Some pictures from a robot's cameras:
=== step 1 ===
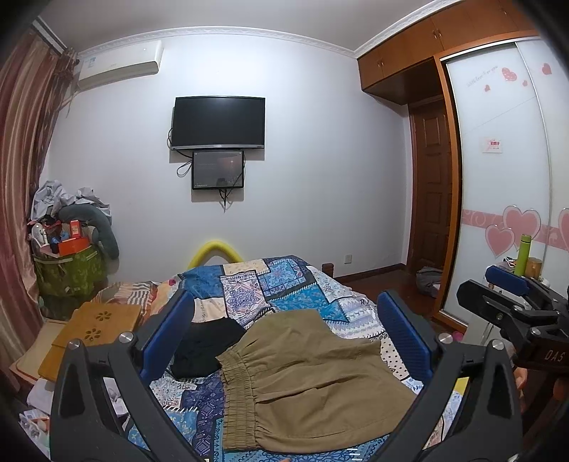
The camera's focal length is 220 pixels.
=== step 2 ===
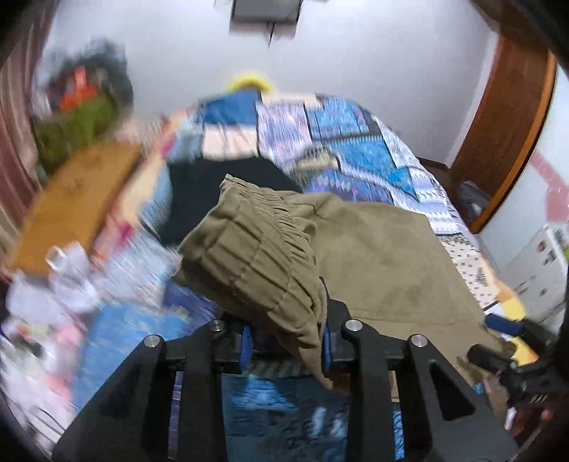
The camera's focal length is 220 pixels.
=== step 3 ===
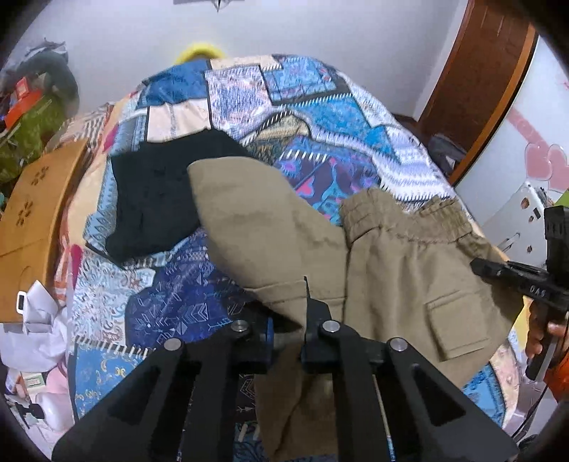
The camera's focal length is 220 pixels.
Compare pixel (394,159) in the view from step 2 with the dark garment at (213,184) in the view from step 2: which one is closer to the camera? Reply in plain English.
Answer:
Closer: the dark garment at (213,184) in the view from step 2
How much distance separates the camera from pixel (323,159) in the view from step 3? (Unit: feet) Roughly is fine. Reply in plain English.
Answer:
Roughly 1 foot.
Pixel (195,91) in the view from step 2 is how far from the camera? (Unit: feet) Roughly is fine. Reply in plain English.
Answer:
It's roughly 4 feet from the lens.
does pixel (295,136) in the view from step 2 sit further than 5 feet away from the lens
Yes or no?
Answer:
no
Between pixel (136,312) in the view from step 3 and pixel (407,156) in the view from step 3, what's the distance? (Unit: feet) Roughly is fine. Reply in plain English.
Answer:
Roughly 2 feet.
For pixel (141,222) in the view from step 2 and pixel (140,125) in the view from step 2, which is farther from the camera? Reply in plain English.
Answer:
Pixel (140,125) in the view from step 2 is more distant.
